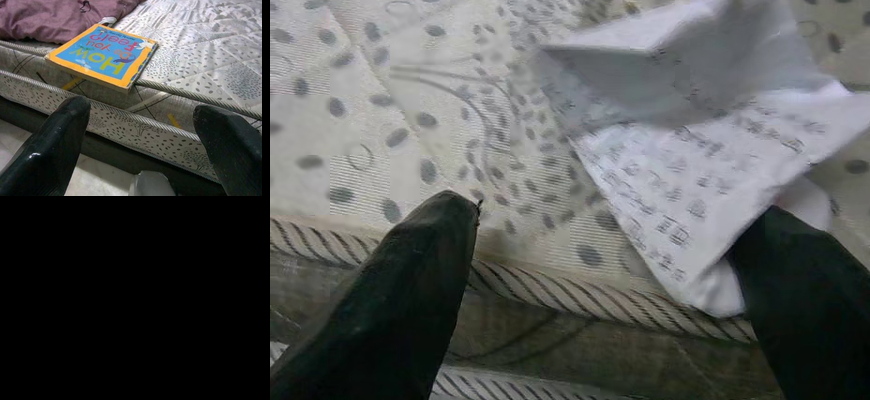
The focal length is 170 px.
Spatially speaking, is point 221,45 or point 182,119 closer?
point 182,119

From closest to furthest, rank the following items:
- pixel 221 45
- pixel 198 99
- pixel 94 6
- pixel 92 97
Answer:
pixel 198 99 → pixel 92 97 → pixel 221 45 → pixel 94 6

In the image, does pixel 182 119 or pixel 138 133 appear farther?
pixel 138 133

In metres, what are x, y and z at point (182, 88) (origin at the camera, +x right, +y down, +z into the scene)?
(0.089, -0.017, 0.290)

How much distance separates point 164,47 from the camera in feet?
1.252

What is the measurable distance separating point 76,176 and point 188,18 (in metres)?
0.625

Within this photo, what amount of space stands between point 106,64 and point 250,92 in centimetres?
25.8

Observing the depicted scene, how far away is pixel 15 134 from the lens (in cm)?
65.5

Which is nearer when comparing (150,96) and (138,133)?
(150,96)

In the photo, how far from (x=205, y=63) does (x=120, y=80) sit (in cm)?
18.7

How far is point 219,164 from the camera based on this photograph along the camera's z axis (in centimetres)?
7.4

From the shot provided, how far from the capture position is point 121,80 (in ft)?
0.910

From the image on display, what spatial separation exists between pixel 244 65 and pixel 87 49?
32.1cm

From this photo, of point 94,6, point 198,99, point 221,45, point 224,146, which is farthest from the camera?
point 94,6

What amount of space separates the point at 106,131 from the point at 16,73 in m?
0.251

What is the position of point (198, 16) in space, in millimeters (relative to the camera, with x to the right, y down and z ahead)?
(208, -251, 511)

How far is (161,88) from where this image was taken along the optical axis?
0.288m

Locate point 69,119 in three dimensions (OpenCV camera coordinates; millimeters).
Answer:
(-26, 9, 70)

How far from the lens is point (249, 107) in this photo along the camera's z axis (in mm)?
263

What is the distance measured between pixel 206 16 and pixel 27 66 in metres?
0.521

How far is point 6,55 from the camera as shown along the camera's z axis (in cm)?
36.7

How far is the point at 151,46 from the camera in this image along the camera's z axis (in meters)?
0.371

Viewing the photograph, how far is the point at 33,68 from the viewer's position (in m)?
0.357
